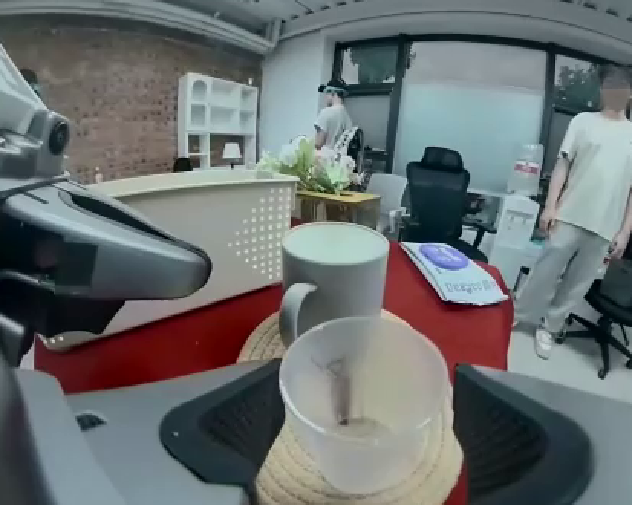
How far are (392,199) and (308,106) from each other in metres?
1.682

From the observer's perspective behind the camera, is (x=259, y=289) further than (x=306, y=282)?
Yes

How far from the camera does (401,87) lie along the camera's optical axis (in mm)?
2222

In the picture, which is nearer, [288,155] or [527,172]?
[288,155]

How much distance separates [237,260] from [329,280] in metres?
0.165

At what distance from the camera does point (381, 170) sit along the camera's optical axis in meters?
2.703

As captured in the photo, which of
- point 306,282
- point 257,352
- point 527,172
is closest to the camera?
point 306,282

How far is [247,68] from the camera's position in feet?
9.169

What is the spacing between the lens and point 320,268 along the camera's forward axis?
0.142 metres

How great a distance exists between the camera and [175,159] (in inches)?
101.57

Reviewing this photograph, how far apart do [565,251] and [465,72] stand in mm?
2216

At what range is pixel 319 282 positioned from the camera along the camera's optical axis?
14.6cm

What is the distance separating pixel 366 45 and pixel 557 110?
7.741 feet

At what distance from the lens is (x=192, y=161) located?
2633 millimetres

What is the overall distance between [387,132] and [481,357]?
9.322 ft

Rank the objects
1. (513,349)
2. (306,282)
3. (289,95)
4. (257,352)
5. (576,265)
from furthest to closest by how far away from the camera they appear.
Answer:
(289,95) > (513,349) > (576,265) > (257,352) > (306,282)

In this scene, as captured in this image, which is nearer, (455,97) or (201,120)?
(455,97)

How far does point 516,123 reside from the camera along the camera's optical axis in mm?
1602

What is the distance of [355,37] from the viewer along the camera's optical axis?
2.246 m

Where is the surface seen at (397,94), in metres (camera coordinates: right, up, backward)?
(0.856, 1.864, -2.259)

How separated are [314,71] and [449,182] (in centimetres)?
231.1

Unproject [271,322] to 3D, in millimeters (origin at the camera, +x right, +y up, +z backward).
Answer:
(-43, -65, -219)

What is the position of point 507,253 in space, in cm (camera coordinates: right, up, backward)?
(159.4, -0.8, -152.1)
